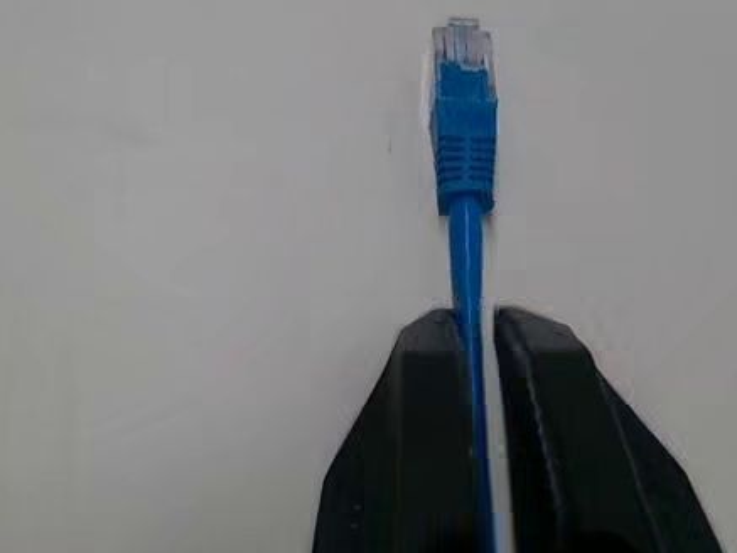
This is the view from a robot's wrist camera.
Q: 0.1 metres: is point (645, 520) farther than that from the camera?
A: nope
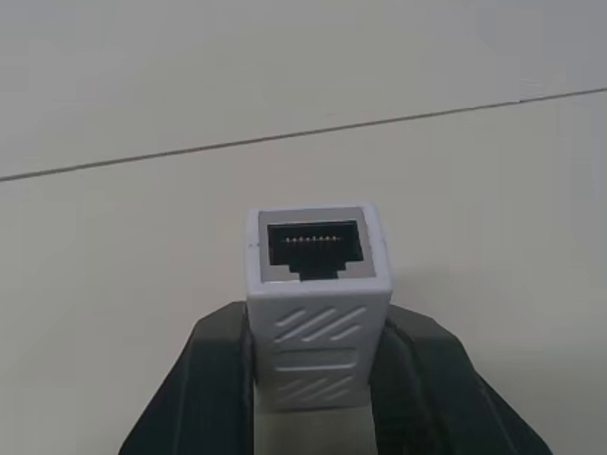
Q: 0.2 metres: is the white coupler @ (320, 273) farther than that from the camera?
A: nope
